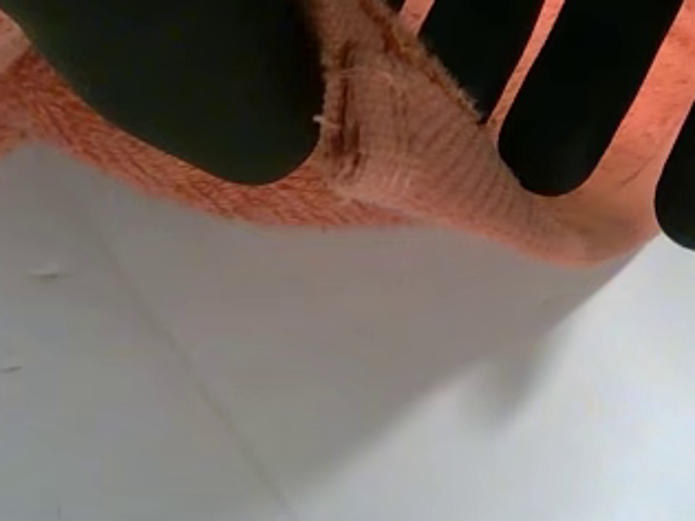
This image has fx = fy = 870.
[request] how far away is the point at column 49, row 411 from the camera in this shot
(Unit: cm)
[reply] 12.7 cm
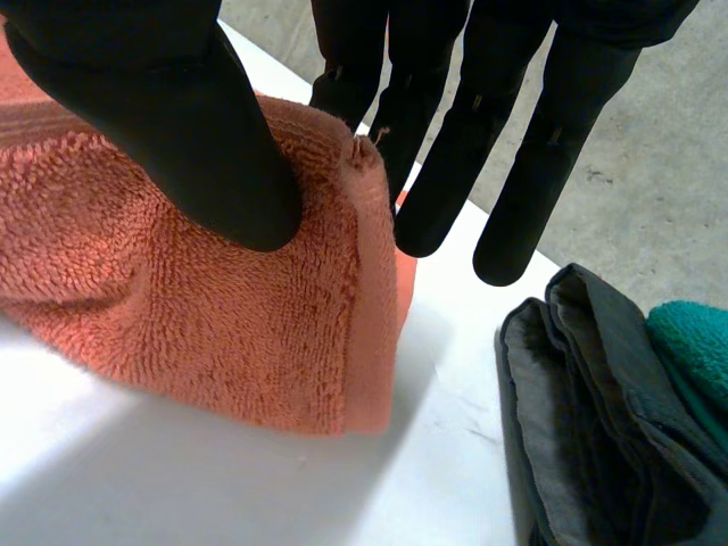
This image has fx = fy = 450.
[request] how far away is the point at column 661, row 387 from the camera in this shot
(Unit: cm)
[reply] 19.1 cm
